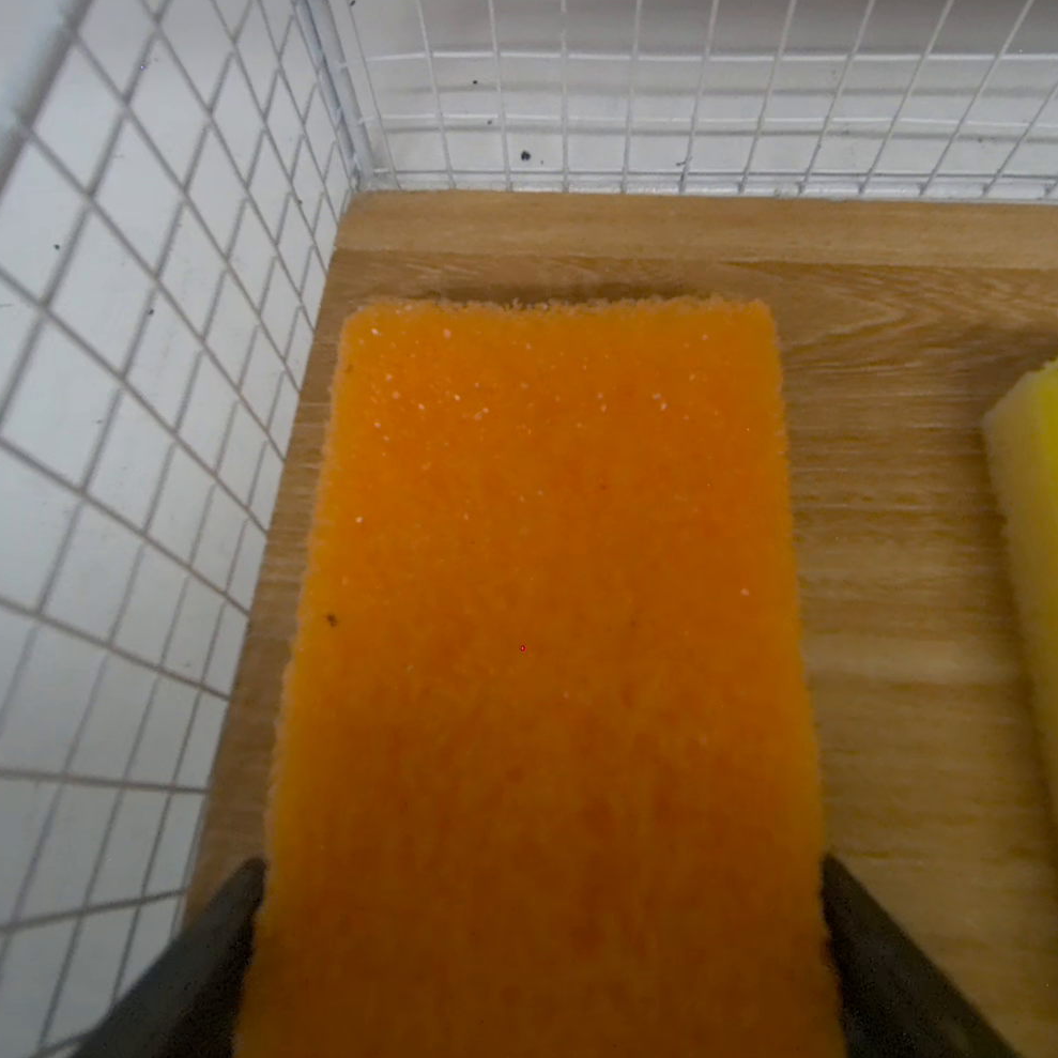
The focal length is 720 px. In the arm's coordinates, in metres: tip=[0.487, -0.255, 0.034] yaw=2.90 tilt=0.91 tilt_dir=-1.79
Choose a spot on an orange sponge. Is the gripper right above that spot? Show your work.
Orange sponge: pixel (552, 685)
Going straight down, the gripper lands at: (524, 896)
Offset right in the image ≈ 0.004 m
Offset up in the image ≈ 0.022 m
Image right, in the arm's axes = (cos(yaw), sin(yaw)) = (cos(2.90), sin(2.90)) = (-0.971, 0.239)
Image up, in the arm's axes = (-sin(yaw), cos(yaw)) = (-0.239, -0.971)
Move = offset right × image right + offset up × image up = 0.004 × (-0.971, 0.239) + 0.022 × (-0.239, -0.971) = (-0.009, -0.020) m
Goal = tip + move = (0.487, -0.255) + (-0.009, -0.020) = (0.478, -0.275) m
Length of the move = √((-0.009)² + (-0.020)²) = 0.022 m
Lined up (within 0.02 m)? 0.022 ≥ 0.02, so no
